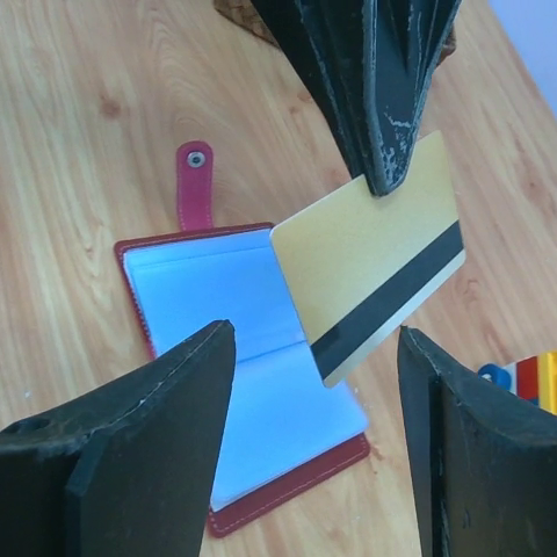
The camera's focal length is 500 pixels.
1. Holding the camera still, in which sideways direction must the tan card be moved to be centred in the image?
Left.
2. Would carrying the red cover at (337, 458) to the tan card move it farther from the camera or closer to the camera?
Closer.
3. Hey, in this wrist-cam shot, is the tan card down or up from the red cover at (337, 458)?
Up.
